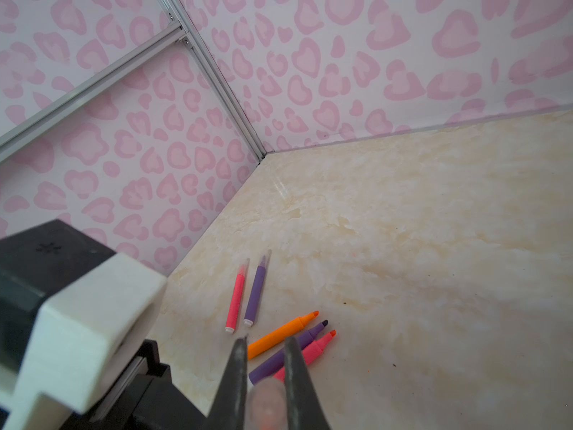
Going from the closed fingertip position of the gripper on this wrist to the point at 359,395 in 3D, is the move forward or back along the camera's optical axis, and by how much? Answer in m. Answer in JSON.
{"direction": "forward", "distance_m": 0.158}

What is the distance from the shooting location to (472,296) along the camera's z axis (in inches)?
10.55

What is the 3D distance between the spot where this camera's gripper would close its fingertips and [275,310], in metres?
0.285

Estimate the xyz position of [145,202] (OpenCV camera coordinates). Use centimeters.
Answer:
(-37.8, -3.0, 60.5)

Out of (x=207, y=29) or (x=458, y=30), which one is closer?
(x=458, y=30)

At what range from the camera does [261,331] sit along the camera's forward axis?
0.351m

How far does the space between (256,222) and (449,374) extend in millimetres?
401

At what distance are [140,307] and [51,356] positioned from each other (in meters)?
0.022

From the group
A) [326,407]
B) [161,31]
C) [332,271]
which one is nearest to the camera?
[326,407]

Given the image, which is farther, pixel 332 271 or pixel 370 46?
pixel 370 46

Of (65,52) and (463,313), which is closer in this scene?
(463,313)

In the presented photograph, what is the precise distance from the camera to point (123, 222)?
0.573 metres

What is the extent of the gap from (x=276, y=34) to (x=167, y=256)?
595 mm

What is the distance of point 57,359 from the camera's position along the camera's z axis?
0.056 meters

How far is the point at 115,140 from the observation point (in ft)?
1.791

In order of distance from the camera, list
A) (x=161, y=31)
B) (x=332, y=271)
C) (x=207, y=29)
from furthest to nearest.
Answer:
(x=207, y=29) > (x=161, y=31) > (x=332, y=271)

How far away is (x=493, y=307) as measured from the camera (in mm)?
253

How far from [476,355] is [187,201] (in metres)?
0.667

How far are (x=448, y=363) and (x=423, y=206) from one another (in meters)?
0.197

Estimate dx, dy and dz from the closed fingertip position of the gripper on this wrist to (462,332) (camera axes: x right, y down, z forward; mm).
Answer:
(180, 56, 157)

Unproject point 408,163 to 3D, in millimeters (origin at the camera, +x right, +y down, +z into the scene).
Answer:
(209, -84, 442)

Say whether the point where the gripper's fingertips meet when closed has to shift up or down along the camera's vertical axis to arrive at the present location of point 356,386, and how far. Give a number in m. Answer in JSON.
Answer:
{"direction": "down", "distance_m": 0.115}

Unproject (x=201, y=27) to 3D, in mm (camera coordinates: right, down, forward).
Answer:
(-227, -465, 619)

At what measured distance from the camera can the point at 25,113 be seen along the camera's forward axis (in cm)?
43.0

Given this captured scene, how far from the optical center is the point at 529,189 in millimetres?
317

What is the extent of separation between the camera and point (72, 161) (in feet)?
1.611

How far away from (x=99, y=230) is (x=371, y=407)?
0.627 metres
